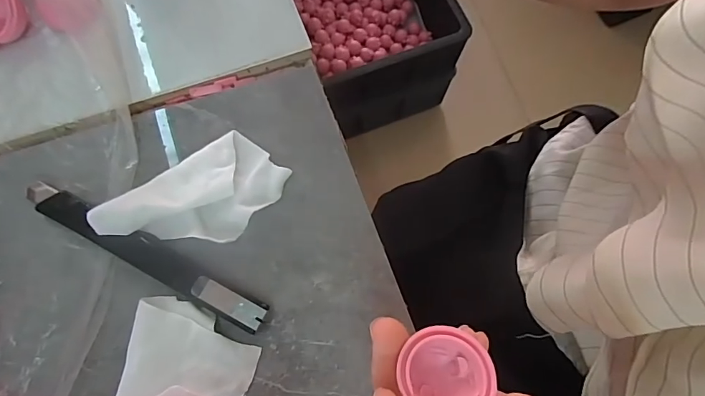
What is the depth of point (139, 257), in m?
0.195
